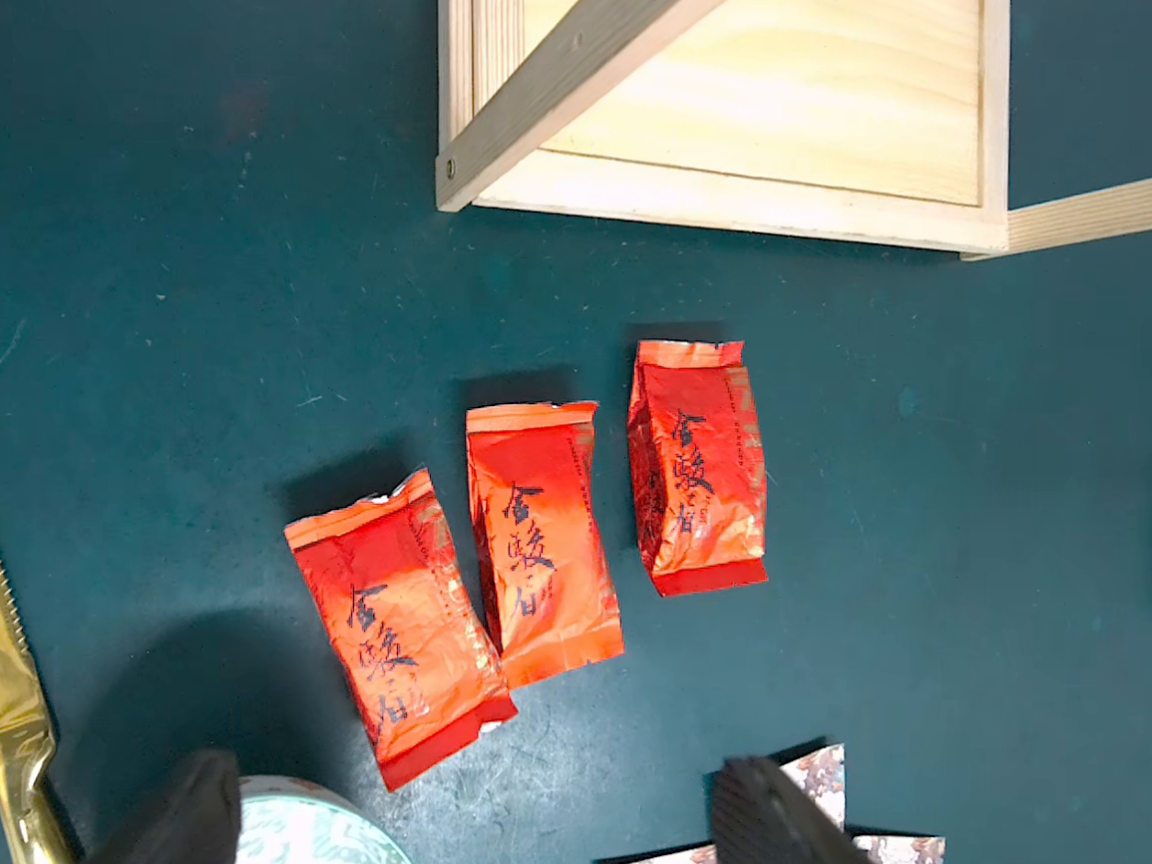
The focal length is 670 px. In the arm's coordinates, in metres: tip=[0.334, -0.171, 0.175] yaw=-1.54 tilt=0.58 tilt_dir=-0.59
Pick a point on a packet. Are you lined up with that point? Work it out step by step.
Packet: pixel (374, 551)
Spot straight below the gripper: (328, 572)
Error right in the picture ≈ 0.015 m
Error up in the picture ≈ 0.006 m
Picture right, in the arm's axes = (cos(yaw), sin(yaw)) = (cos(-1.54), sin(-1.54)) = (0.031, -1.000)
Picture up, in the arm's axes = (-sin(yaw), cos(yaw)) = (1.000, 0.031)
Move = error right × picture right + error up × picture up = 0.015 × (0.031, -1.000) + 0.006 × (1.000, 0.031) = (0.006, -0.015) m
Target = tip + move = (0.334, -0.171) + (0.006, -0.015) = (0.340, -0.186) m
Length of the move = √(0.006² + (-0.015)²) = 0.016 m
Lined up (within 0.02 m)? 0.016 < 0.02, so yes
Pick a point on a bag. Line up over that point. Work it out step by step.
Bag: pixel (700, 489)
Spot straight below the gripper: (328, 572)
Error right in the picture ≈ 0.151 m
Error up in the picture ≈ 0.020 m
Picture right, in the arm's axes = (cos(yaw), sin(yaw)) = (cos(-1.54), sin(-1.54)) = (0.031, -1.000)
Picture up, in the arm's axes = (-sin(yaw), cos(yaw)) = (1.000, 0.031)
Move = error right × picture right + error up × picture up = 0.151 × (0.031, -1.000) + 0.020 × (1.000, 0.031) = (0.025, -0.150) m
Target = tip + move = (0.334, -0.171) + (0.025, -0.150) = (0.359, -0.321) m
Length of the move = √(0.025² + (-0.150)²) = 0.152 m
Lined up already (within 0.02 m)? 0.152 ≥ 0.02, so no
